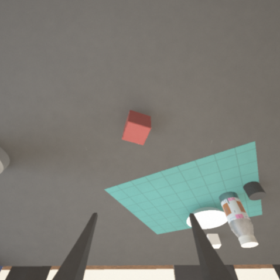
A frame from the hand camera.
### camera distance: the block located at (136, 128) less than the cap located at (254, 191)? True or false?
true

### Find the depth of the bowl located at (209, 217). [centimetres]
44cm from the camera.

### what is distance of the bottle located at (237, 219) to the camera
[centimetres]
Looks like 32cm.

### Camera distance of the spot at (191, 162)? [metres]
Depth: 0.30m.

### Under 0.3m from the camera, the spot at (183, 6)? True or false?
true

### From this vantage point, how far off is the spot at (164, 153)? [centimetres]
Depth: 29cm.

